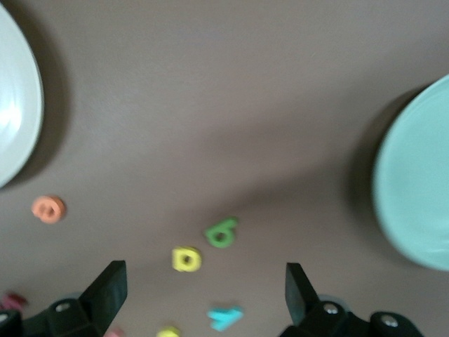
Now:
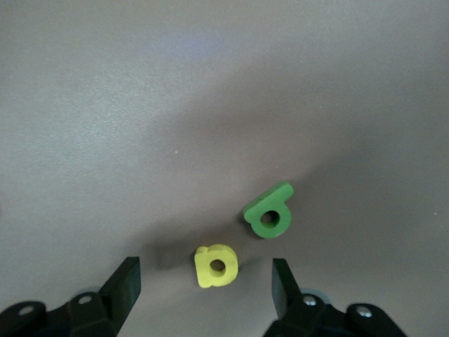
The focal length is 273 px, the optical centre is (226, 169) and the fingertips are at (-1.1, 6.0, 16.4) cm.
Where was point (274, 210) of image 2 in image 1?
[223, 232]
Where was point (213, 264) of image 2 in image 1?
[185, 258]
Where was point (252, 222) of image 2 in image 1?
[209, 237]
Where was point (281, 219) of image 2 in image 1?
[227, 238]
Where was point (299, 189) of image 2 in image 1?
[244, 221]
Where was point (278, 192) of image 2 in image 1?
[226, 222]
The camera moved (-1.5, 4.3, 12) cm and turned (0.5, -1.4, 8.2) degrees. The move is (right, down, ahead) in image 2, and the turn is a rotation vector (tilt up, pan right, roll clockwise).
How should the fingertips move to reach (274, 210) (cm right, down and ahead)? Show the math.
Match in image 1: (223, 232)
Lens distortion: small
Corrected for the turn = (223, 232) rotated by (-0.5, 1.4, -8.2) degrees = (239, 234)
Disparity in x = 239 - 274 = -35 px
Pixels from centre = 239 - 226 = 13 px
Depth = (focal length * move right - pixels from centre * move ahead) / disparity = (273 * (-1.5) - 13 * 12) / (-35) = (-409.5 - 156) / (-35) = -565.5 / (-35) = 16.2 cm
Right of the camera = (x - centre x) * depth / focal length = (274 - 226) * 16.2 / 273 = 2.8 cm
Down from the camera = (y - centre y) * depth / focal length = (210 - 169) * 16.2 / 273 = 2.4 cm
Offset = (right, down, depth) - fingertips = (2.8, 2.4, 16.2) - (-1.1, 6.0, 16.4) = (3.9, -3.6, -0.2) cm
Would closing now pinch that exact spot? no
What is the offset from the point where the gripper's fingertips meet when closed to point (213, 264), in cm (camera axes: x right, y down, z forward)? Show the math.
Match in image 1: (185, 258)
Lens distortion: small
Corrected for the turn = (185, 258) rotated by (-0.5, 1.4, -8.2) degrees = (205, 265)
Disparity in x = 205 - 213 = -8 px, too small to triangulate
Estimated depth ≈ 16.9 cm
Right of the camera = (x - centre x) * depth / focal length = (213 - 226) * 16.9 / 273 = -0.8 cm
Down from the camera = (y - centre y) * depth / focal length = (264 - 169) * 16.9 / 273 = 5.9 cm
Offset = (right, down, depth) - fingertips = (-0.8, 5.9, 16.9) - (-1.1, 6.0, 16.4) = (0.3, -0.1, 0.5) cm
Would closing now pinch that exact spot? maybe
